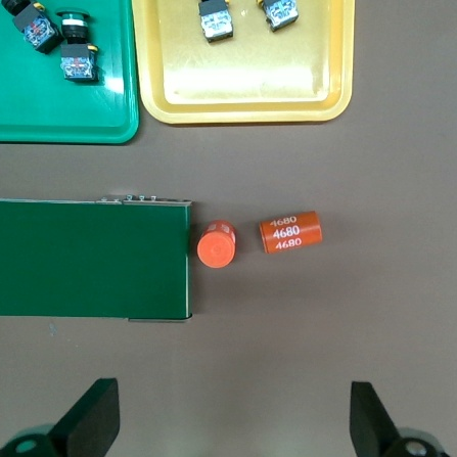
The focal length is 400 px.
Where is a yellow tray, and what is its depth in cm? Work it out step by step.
Location: (289, 74)
Edges: (138, 61), (352, 61)
Apparent size = 352 - 138 = 214 px
Physical size ~ 26.4 cm
Depth = focal length * physical size / apparent size = 400 * 26.4 / 214 = 49.3 cm
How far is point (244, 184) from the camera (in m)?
0.55
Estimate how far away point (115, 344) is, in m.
0.60
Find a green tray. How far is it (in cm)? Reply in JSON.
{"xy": [1, 91], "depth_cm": 50.4}
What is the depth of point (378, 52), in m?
0.52
